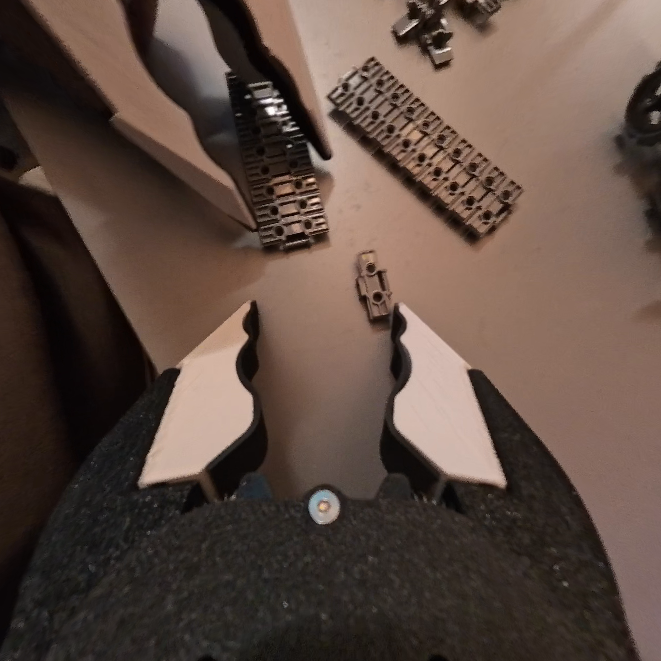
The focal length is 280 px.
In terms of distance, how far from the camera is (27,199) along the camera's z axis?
7.57 inches

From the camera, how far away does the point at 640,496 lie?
0.473 feet

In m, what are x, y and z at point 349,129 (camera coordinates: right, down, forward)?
(0.011, -0.120, 0.166)

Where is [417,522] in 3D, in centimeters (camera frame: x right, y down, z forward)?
(1.6, 3.4, 5.0)

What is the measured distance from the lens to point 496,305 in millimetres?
155

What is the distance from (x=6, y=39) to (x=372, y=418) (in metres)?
0.193

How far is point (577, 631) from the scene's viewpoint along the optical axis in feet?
0.128

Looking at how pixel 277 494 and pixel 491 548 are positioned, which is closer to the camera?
pixel 491 548

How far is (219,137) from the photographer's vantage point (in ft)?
0.541

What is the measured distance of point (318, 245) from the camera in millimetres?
159

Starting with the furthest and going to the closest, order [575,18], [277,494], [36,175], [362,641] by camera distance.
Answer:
[36,175]
[575,18]
[277,494]
[362,641]

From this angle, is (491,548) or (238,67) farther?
(238,67)

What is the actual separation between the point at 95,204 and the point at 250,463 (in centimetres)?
18.1

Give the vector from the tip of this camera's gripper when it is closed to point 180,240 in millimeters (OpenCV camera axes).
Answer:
(-86, -37, 6)

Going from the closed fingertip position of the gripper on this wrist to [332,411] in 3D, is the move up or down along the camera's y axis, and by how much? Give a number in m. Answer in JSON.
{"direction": "down", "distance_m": 0.058}

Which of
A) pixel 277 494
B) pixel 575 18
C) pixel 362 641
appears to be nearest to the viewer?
pixel 362 641

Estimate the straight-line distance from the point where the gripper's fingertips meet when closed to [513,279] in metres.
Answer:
0.104

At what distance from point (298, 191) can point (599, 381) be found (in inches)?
7.68

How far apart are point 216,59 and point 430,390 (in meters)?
0.227

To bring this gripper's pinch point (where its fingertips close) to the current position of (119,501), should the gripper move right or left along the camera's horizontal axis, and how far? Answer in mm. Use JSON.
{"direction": "left", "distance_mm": 43}

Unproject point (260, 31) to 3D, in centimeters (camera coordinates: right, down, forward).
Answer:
(-2.8, -12.0, 11.2)

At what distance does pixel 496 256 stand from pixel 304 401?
13.5cm

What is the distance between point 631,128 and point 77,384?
0.356 m

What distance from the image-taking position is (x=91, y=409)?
6.93 inches

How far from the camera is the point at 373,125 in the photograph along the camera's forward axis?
158 millimetres

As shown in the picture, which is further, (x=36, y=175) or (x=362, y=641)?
(x=36, y=175)

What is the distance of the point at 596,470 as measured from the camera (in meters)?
0.146
